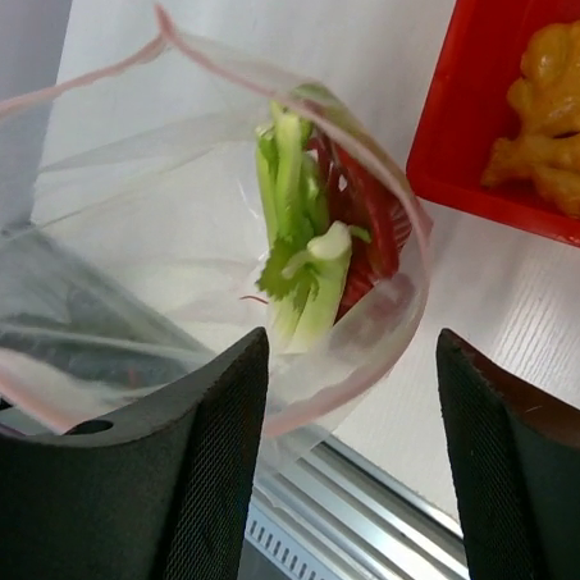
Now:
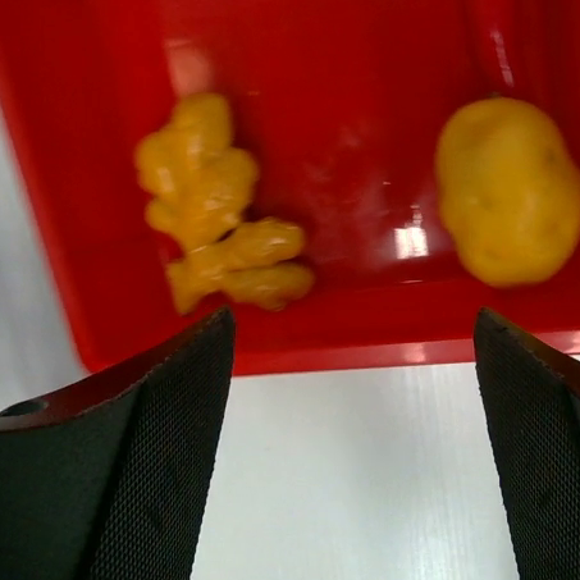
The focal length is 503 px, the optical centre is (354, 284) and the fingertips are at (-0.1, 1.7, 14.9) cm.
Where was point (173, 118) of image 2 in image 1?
out of view
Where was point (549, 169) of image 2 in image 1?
out of view
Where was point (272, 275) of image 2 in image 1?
out of view
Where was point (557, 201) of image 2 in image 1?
out of view
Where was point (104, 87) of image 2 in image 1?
out of view
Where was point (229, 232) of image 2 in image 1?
[572, 133]
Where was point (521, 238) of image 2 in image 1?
out of view
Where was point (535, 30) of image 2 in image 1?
out of view
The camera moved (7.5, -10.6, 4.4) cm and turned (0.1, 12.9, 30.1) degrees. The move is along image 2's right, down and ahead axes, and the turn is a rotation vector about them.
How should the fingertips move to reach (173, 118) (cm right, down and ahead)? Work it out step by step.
Match in image 1: out of view, so can't triangulate
Estimated depth ≈ 27.9 cm
Right of the camera = (x − centre x) × depth ÷ focal length = (173 − 354) × 27.9 ÷ 503 = -10.0 cm
Down from the camera = (y − centre y) × depth ÷ focal length = (118 − 284) × 27.9 ÷ 503 = -9.2 cm
Offset = (right, down, depth) − fingertips = (-10.0, -9.2, 27.9) − (-0.1, 1.7, 14.9) = (-9.9, -10.9, 13.0) cm
Between the fingers? no
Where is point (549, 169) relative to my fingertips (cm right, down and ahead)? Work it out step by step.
Match in image 1: out of view, so can't triangulate
Estimated depth ≈ 21.4 cm
Right of the camera = (x − centre x) × depth ÷ focal length = (549 − 354) × 21.4 ÷ 503 = 8.3 cm
Down from the camera = (y − centre y) × depth ÷ focal length = (169 − 284) × 21.4 ÷ 503 = -4.9 cm
Offset = (right, down, depth) − fingertips = (8.3, -4.9, 21.4) − (-0.1, 1.7, 14.9) = (8.4, -6.6, 6.5) cm
Between the fingers? no
